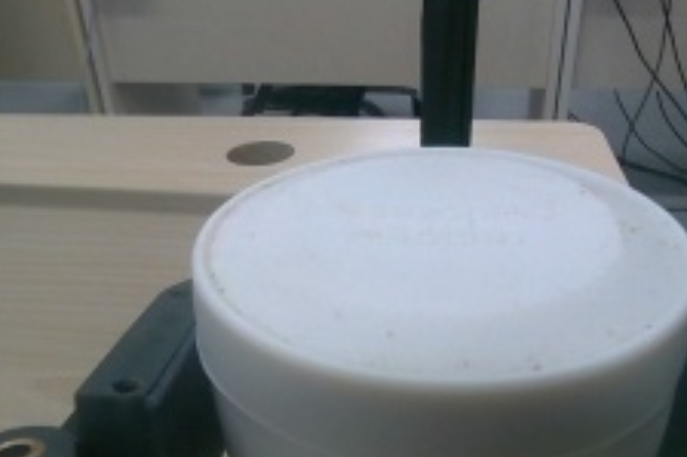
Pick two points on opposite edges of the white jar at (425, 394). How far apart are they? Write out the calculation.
Real size ≈ 4.7 cm
Opposite edges: (216, 394), (673, 394)
Apparent size = 673 - 216 = 457 px
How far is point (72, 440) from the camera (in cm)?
6.9
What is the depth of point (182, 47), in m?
1.70
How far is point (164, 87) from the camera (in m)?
1.96
